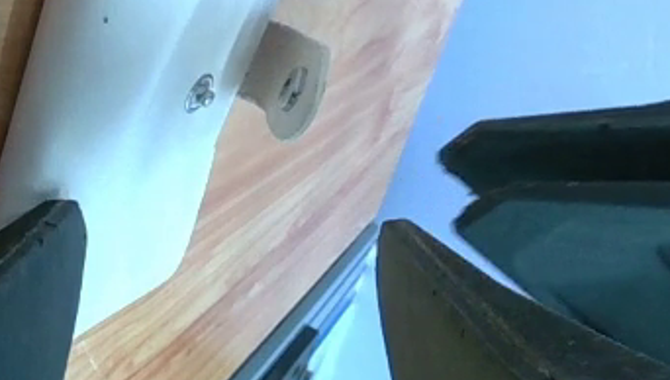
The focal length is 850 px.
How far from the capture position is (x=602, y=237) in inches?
6.19

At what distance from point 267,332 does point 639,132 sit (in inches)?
11.98

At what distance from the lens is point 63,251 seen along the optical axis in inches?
5.75

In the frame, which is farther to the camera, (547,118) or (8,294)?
(547,118)

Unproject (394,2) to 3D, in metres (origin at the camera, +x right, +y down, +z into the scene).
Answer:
(0.027, -0.089, 0.404)

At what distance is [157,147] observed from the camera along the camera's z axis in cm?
17.2

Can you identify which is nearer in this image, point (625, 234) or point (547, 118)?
point (625, 234)

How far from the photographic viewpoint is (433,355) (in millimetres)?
108

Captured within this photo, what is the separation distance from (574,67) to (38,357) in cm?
62.7

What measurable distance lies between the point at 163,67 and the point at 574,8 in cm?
59.5

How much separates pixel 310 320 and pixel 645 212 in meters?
0.433

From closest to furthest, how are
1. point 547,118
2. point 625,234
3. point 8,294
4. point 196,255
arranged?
1. point 8,294
2. point 625,234
3. point 547,118
4. point 196,255

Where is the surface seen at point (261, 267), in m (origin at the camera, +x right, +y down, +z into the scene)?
(-0.033, 0.033, 0.369)

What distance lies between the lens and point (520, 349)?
0.299 feet

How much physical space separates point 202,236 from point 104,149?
4.57 inches

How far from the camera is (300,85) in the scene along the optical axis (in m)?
0.204

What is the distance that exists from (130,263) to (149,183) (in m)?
0.025

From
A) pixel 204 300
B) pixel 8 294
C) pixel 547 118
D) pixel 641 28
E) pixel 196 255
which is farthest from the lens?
pixel 641 28

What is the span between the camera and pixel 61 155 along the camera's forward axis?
13.9 cm

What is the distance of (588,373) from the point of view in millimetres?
84

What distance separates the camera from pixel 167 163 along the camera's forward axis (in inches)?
7.19

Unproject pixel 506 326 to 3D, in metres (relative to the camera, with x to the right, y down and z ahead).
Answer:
(0.018, 0.015, 0.098)
